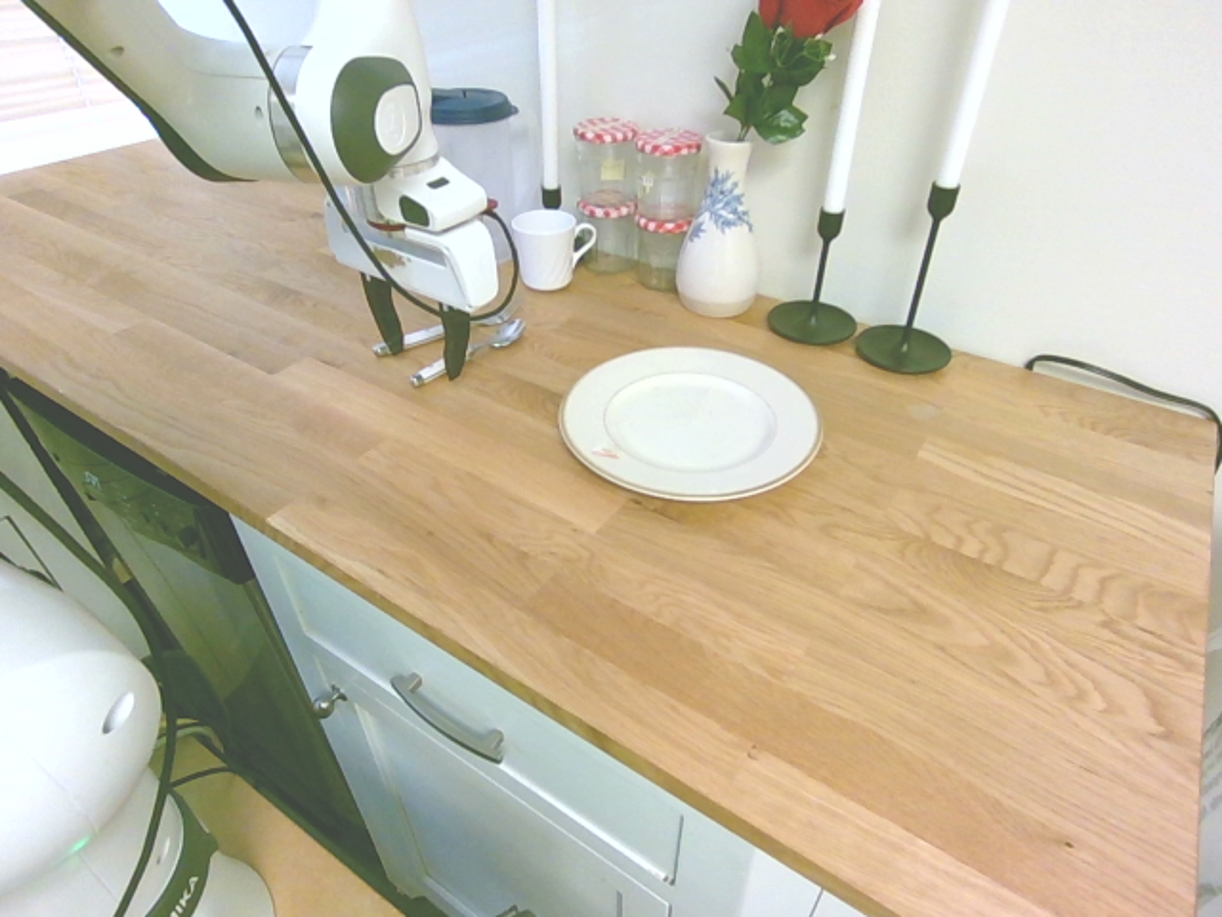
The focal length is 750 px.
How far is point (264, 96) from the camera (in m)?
0.515
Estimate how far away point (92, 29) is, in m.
0.434
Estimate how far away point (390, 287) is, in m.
0.768
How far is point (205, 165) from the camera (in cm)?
55.7
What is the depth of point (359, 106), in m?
0.517
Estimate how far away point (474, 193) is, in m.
0.650
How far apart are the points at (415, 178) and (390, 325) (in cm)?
19.0
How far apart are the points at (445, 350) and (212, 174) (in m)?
0.249
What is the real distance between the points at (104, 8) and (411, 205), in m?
0.240
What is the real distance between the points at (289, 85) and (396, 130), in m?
0.075
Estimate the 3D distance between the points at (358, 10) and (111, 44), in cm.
16.9
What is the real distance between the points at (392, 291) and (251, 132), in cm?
25.3
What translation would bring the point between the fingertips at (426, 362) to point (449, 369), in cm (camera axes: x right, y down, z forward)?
3.2, 1.2, -3.6
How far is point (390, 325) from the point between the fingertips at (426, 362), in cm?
5.2
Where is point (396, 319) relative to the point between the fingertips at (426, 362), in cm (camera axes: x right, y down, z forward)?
-3.1, -4.4, -0.4
